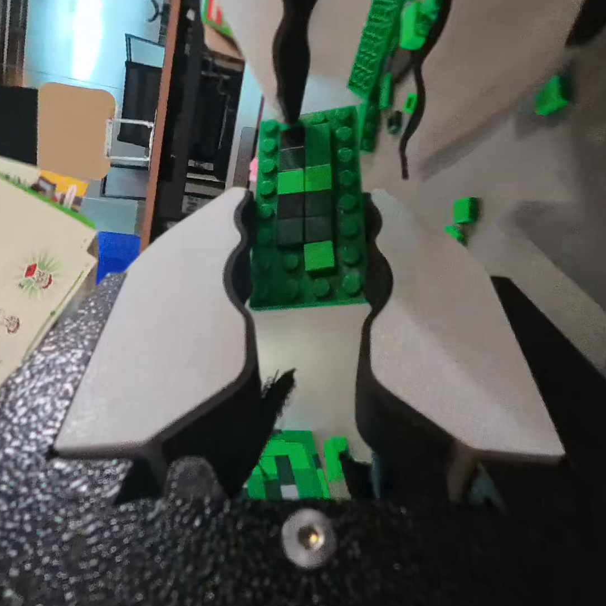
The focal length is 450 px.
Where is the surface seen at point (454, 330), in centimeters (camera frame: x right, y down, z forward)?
(2.7, 0.4, 8.3)

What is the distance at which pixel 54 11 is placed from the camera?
3016 mm

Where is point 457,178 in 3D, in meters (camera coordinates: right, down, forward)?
(0.055, -0.045, 0.152)

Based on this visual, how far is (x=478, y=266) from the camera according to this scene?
0.096 metres

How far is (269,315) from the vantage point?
36.4cm

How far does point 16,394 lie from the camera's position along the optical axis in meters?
0.073

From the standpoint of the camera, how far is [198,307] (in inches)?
3.41

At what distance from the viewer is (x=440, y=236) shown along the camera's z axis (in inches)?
4.10

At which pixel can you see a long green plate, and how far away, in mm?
[383, 27], 195 mm

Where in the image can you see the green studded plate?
(311, 212)

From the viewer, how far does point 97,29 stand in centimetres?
312.9

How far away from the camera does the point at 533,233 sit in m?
0.122

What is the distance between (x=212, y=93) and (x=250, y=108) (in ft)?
5.697
